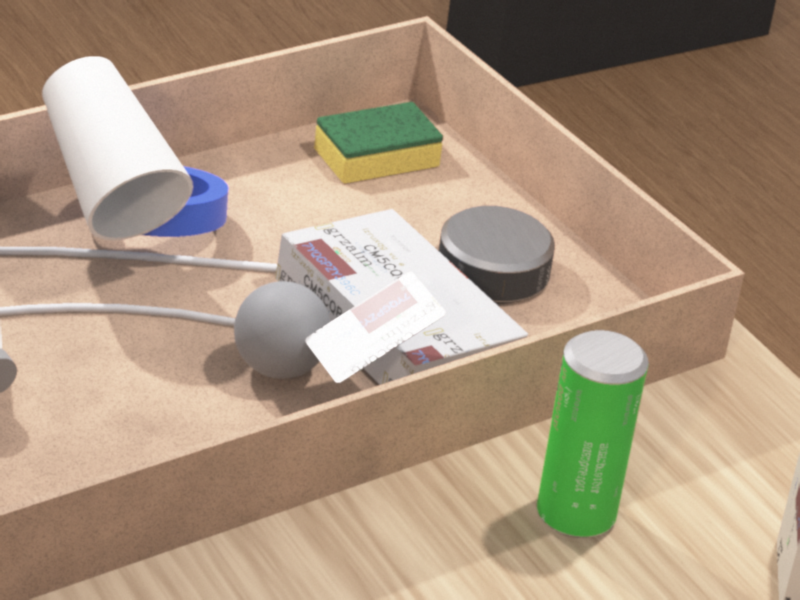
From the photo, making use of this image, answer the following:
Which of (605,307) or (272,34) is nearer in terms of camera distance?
(605,307)

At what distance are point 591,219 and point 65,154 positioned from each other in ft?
1.328

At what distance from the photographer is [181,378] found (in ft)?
5.308

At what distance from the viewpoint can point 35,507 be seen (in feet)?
4.561

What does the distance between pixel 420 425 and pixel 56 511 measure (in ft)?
0.878

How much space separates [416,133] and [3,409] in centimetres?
44.5

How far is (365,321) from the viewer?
1.582 meters

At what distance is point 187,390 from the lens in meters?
1.608

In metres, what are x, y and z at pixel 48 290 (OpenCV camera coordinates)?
(-0.251, -0.007, 1.685)

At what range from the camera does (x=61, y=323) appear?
5.428ft

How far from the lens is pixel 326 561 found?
4.875 ft

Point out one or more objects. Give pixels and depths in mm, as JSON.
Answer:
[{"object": "can", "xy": [499, 251], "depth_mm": 1722}, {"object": "sponge", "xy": [378, 142], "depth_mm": 1837}]

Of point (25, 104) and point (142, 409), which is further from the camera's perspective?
point (25, 104)

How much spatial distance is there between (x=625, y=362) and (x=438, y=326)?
200 millimetres

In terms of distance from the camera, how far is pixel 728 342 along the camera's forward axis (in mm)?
1700

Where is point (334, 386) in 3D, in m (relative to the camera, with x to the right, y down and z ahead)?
(-0.045, 0.060, 1.628)

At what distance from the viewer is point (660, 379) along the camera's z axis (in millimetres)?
1678

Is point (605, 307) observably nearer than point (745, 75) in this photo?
Yes
